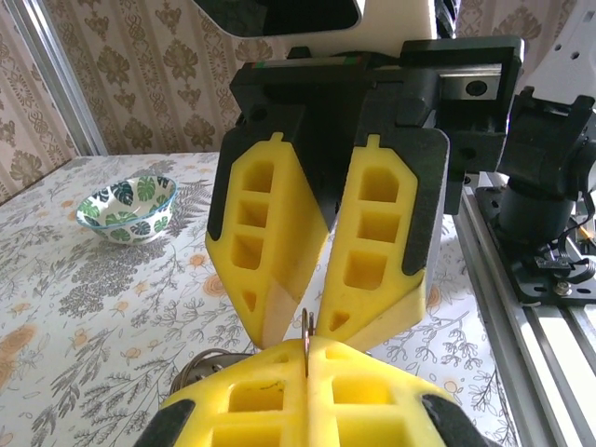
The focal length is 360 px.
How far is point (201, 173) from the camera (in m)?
0.62
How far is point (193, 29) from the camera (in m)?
0.62
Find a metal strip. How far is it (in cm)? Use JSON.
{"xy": [33, 32], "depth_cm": 64.9}
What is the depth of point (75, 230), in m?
0.51
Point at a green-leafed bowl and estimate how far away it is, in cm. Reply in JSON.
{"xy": [147, 195], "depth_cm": 50.6}
